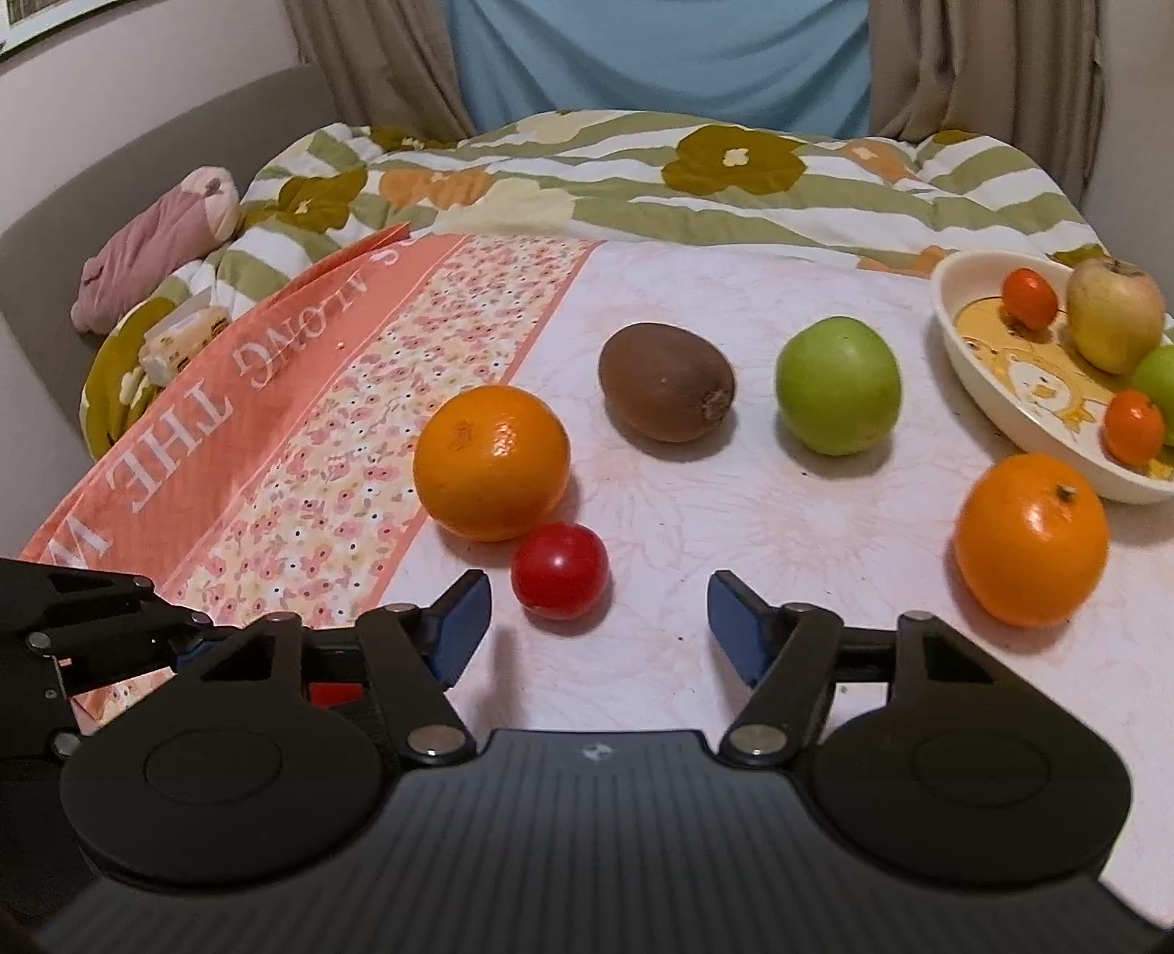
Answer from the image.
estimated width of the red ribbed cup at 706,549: Not in frame
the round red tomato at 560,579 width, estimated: 3.2 centimetres
